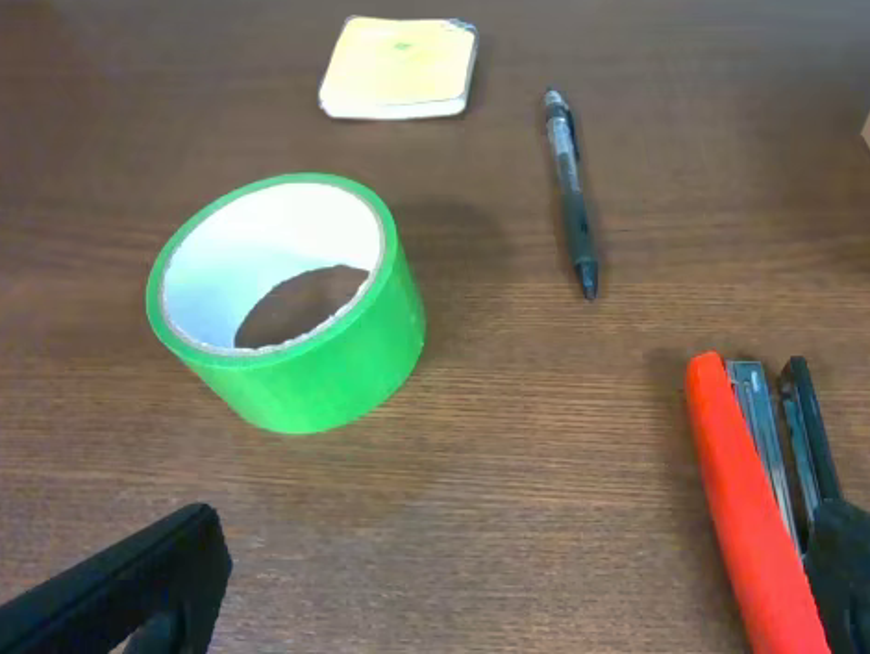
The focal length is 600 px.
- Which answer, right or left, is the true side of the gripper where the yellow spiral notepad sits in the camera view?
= left
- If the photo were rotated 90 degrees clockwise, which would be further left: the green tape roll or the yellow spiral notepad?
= the green tape roll
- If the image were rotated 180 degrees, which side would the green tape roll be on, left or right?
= right
